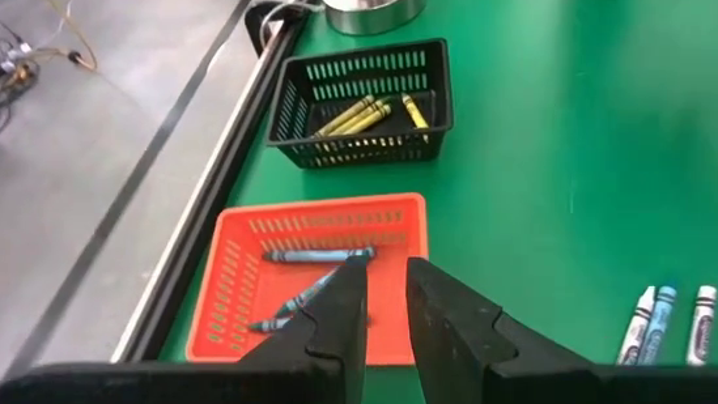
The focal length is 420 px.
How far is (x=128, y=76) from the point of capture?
6.832 feet

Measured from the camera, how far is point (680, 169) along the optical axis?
32.5cm

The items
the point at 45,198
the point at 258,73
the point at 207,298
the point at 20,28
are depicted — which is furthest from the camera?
the point at 20,28

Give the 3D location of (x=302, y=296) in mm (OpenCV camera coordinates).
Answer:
(-43, 71, 320)

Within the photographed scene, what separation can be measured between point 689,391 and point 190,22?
2581 mm

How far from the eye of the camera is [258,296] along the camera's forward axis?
0.33m

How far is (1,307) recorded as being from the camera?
1.45 meters

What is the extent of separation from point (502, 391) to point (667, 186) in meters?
0.34

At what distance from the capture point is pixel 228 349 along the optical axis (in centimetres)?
29.2

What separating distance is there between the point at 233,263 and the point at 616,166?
0.31 meters

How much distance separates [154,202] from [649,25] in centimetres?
158.0

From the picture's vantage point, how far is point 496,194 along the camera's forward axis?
345 millimetres

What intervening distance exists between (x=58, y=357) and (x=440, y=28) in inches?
58.66

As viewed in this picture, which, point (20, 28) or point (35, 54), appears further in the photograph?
point (20, 28)

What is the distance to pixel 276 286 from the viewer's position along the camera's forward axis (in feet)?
1.10

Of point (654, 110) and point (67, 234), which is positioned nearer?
point (654, 110)

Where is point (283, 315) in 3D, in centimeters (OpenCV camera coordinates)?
(-5.7, 8.6, 31.8)

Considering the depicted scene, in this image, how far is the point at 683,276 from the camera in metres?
0.28

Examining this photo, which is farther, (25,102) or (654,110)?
(25,102)

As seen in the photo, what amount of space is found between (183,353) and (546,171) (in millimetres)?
321

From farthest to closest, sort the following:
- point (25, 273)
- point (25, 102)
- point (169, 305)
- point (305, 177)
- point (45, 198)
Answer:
point (25, 102)
point (45, 198)
point (25, 273)
point (305, 177)
point (169, 305)

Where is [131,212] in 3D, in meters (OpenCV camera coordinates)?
(-0.861, 0.040, 1.573)

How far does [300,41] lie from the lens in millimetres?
514
